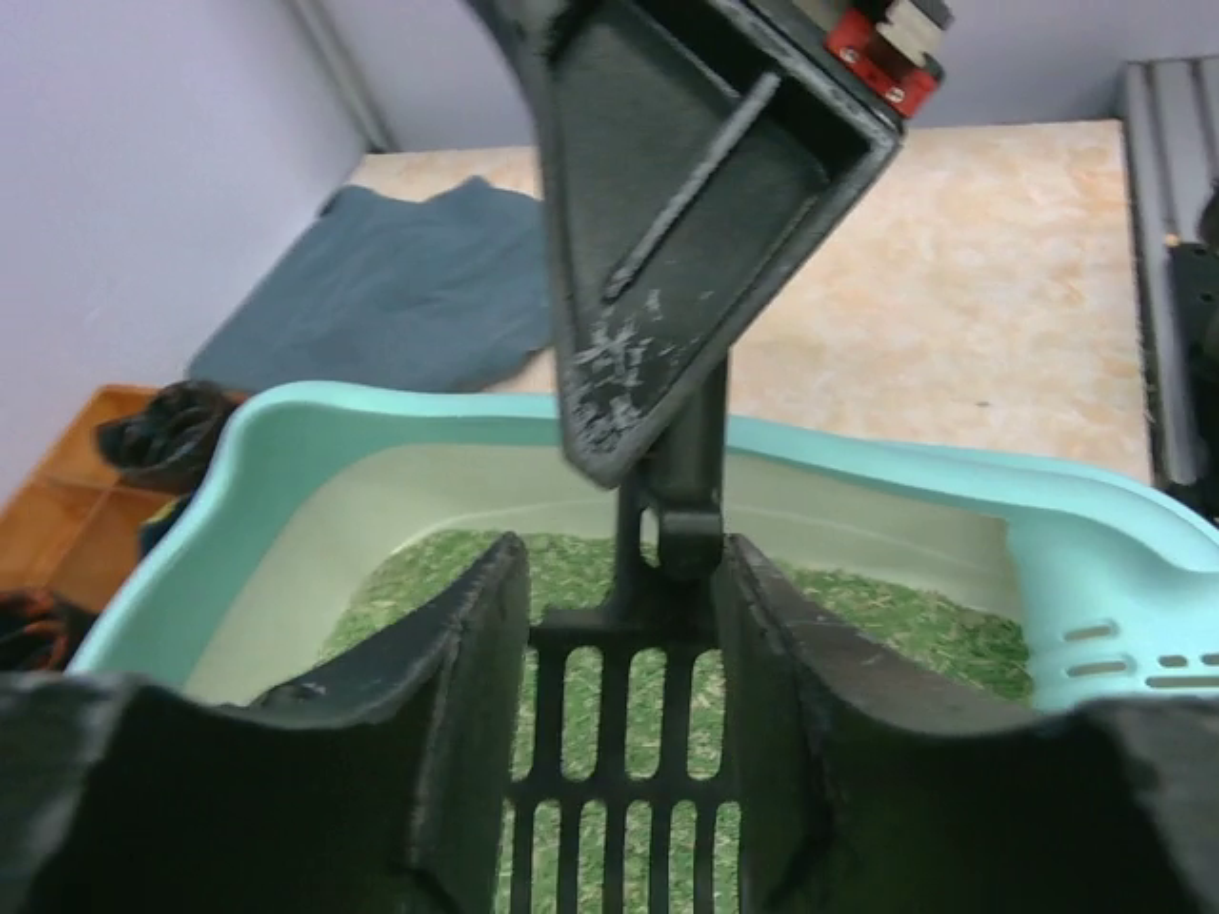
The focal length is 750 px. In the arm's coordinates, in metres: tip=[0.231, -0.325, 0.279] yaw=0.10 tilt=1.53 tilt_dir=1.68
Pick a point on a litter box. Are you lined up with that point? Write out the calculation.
Litter box: at (332, 475)
Going straight down, the gripper lands at: (629, 563)
Offset right in the image ≈ -0.211 m
Offset up in the image ≈ 0.164 m
Image right, in the arm's axes = (cos(yaw), sin(yaw)) = (cos(0.10), sin(0.10)) = (0.995, 0.100)
Image up, in the arm's axes = (-sin(yaw), cos(yaw)) = (-0.100, 0.995)
Move = offset right × image right + offset up × image up = -0.211 × (0.995, 0.100) + 0.164 × (-0.100, 0.995) = (-0.226, 0.142) m
Goal = tip + move = (0.231, -0.325) + (-0.226, 0.142) = (0.005, -0.183) m
Length of the move = √((-0.226)² + 0.142²) = 0.267 m
Lined up (within 0.02 m)? 0.267 ≥ 0.02, so no
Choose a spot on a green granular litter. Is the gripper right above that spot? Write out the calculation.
Green granular litter: at (972, 646)
Going straight down, the gripper lands at: (629, 563)
Offset right in the image ≈ 0.101 m
Offset up in the image ≈ 0.074 m, ignoring height (the point only appears below the landing spot because of the viewpoint)
Image right, in the arm's axes = (cos(yaw), sin(yaw)) = (cos(0.10), sin(0.10)) = (0.995, 0.100)
Image up, in the arm's axes = (-sin(yaw), cos(yaw)) = (-0.100, 0.995)
Move = offset right × image right + offset up × image up = 0.101 × (0.995, 0.100) + 0.074 × (-0.100, 0.995) = (0.093, 0.084) m
Goal = tip + move = (0.231, -0.325) + (0.093, 0.084) = (0.324, -0.241) m
Length of the move = √(0.093² + 0.084²) = 0.125 m
Lined up (within 0.02 m)? 0.125 ≥ 0.02, so no
